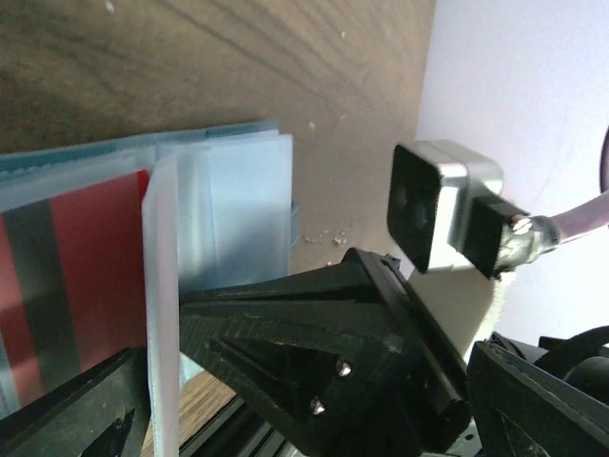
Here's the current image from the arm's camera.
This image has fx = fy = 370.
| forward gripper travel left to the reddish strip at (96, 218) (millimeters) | 19 |
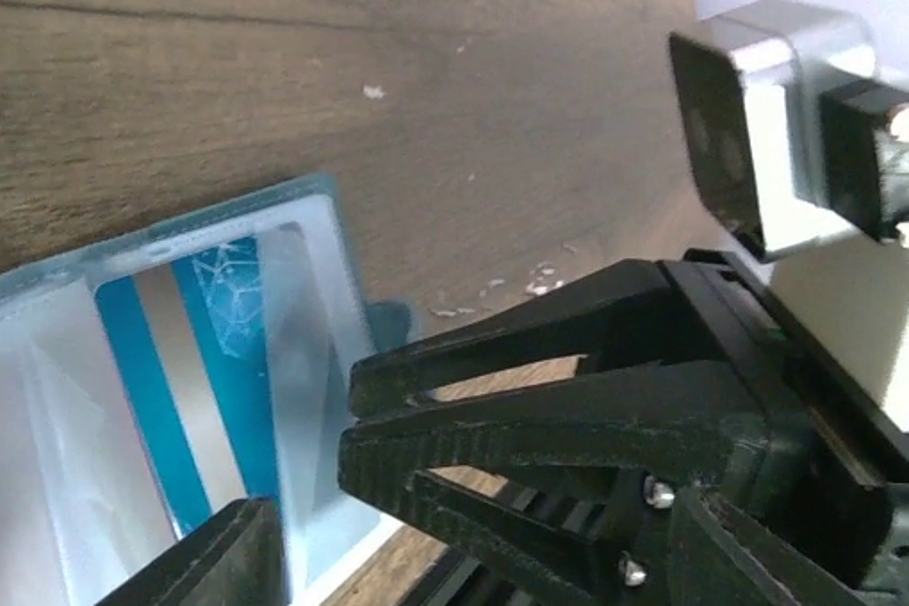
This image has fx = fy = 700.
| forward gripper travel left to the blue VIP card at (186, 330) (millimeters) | 56 |
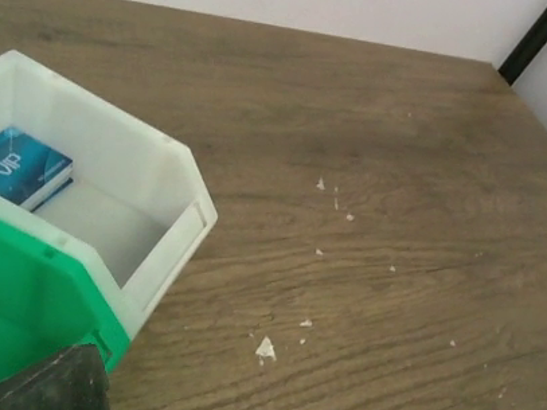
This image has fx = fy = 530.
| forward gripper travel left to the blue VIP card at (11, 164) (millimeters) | 269 |
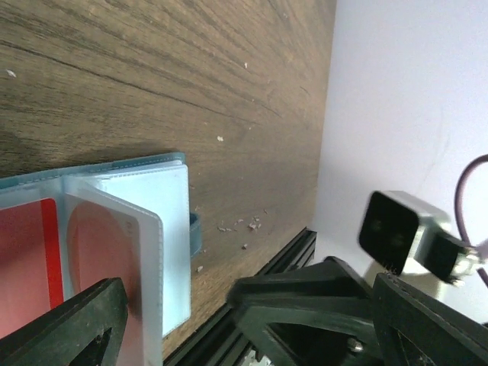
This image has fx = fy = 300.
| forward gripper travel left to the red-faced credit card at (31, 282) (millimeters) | 9 |
